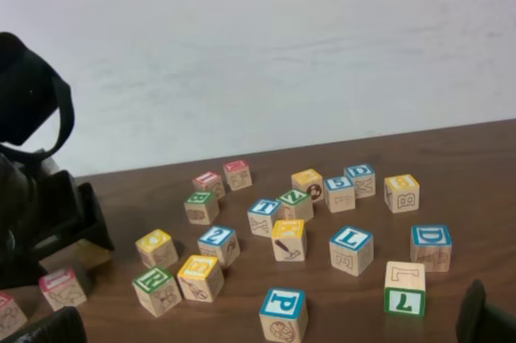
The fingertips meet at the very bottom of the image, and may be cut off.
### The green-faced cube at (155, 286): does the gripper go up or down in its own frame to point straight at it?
In the gripper's frame, the vertical direction toward the green-faced cube at (155, 286) is down.

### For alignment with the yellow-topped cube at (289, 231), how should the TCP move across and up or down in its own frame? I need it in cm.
The gripper should go 1.8 centimetres right and 10.5 centimetres down.

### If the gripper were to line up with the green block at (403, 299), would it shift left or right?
Should be right.

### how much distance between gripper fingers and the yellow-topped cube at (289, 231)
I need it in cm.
About 27.4 centimetres.

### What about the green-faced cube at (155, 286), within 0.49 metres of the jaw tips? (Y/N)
Y

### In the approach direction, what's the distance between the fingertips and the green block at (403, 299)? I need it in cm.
16.2 centimetres forward.

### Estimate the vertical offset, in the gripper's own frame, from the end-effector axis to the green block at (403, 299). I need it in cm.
The up/down move of the end effector in its own frame that lines it up with the green block at (403, 299) is 11.6 centimetres down.

